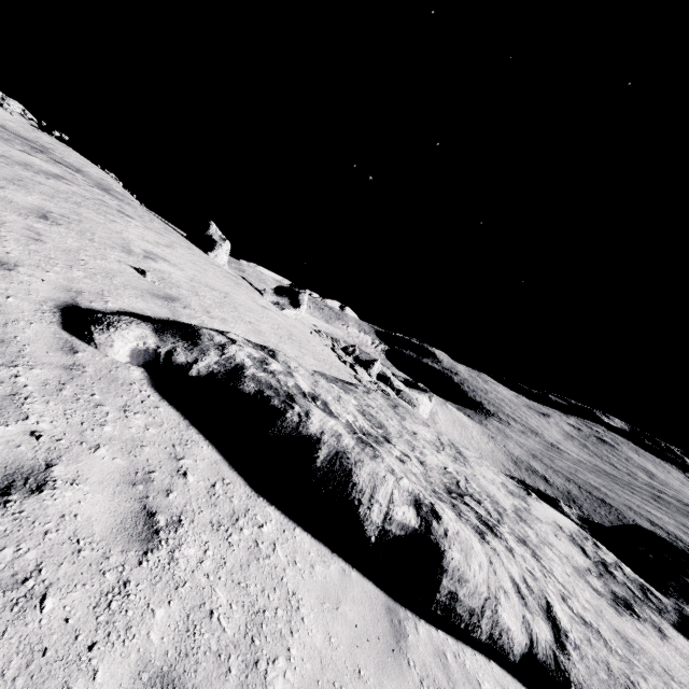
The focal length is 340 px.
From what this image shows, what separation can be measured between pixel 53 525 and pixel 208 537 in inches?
52.1

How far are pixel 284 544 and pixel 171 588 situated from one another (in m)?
1.50

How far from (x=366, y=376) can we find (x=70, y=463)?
24.8 m

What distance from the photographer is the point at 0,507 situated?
2564 millimetres

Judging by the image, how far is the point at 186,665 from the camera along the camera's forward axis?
8.12ft

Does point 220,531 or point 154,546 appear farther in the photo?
point 220,531

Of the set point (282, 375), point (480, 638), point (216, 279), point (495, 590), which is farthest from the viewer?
point (216, 279)

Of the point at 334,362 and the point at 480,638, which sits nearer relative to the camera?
the point at 480,638

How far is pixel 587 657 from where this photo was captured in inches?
218

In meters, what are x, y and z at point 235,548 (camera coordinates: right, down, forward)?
(-1.14, 2.13, 3.60)

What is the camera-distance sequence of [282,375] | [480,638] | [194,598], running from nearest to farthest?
[194,598] < [480,638] < [282,375]

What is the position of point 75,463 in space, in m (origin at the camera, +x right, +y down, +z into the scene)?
(-2.54, 1.12, 3.26)

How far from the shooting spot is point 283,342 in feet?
45.9

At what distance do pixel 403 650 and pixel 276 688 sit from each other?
72.5 inches

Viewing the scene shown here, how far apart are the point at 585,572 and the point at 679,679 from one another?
8.13 feet

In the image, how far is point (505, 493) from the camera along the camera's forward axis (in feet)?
37.8

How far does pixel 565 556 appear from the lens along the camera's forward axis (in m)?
9.54

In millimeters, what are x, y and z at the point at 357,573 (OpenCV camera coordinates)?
(178, 3019, 4547)

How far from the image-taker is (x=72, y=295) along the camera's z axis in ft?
19.1

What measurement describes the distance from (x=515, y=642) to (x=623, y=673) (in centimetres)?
263

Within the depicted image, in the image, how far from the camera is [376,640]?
378 centimetres

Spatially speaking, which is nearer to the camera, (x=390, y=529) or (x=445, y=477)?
(x=390, y=529)

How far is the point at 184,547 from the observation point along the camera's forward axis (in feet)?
10.6
